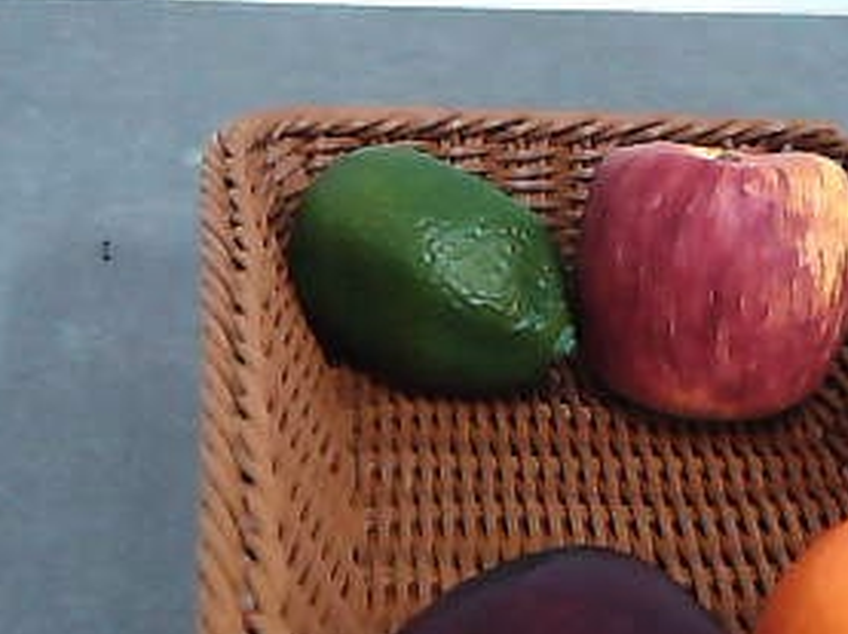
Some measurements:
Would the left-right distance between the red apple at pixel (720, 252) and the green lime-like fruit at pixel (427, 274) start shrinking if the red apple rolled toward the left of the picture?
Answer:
yes
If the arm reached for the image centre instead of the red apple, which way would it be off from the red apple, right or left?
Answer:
left
